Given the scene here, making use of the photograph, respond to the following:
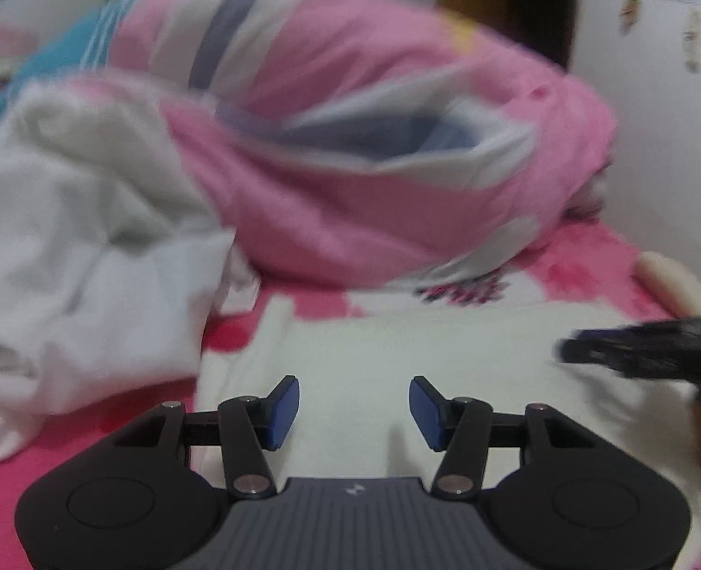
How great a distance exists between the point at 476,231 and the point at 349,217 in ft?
0.440

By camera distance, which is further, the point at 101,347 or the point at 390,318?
the point at 390,318

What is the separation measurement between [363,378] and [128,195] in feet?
0.680

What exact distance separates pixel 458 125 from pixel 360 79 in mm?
107

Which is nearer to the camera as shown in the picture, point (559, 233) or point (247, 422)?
point (247, 422)

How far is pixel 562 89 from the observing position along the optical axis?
1.764ft

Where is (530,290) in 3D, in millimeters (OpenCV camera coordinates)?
(219, 4, 381)

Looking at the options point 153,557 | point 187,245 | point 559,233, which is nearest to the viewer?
point 153,557

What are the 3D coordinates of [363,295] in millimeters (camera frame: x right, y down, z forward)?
(12, 10, 327)

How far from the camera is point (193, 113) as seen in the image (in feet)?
0.875

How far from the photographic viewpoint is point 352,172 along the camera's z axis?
0.292m

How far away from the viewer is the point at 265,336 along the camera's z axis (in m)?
0.214

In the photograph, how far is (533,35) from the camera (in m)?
1.691

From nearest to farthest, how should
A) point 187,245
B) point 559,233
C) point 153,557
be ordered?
point 153,557 → point 187,245 → point 559,233

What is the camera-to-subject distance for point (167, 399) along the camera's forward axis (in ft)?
0.630

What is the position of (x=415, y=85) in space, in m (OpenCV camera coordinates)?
(0.058, -0.184, 0.276)

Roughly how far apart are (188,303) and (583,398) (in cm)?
28.3

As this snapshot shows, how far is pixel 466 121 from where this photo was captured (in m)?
0.311

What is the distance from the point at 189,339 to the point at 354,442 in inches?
4.80

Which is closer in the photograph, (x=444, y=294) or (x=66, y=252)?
(x=66, y=252)

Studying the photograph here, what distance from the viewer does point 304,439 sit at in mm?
159

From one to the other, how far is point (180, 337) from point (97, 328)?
2.16 inches

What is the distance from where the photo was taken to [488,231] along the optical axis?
1.133ft
